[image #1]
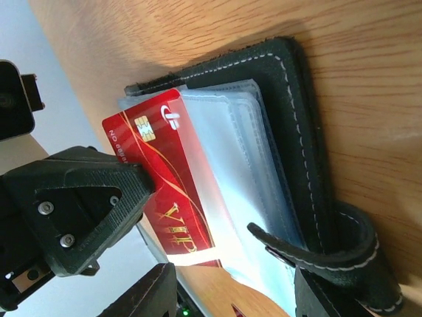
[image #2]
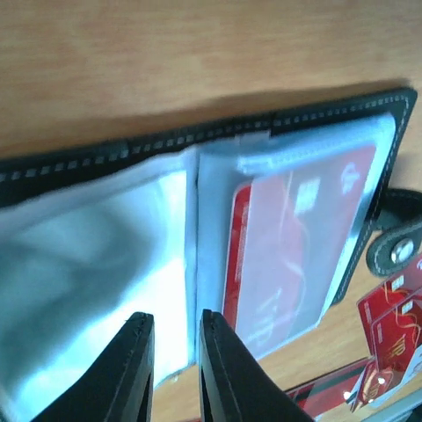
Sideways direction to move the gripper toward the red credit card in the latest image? right
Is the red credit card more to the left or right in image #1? left
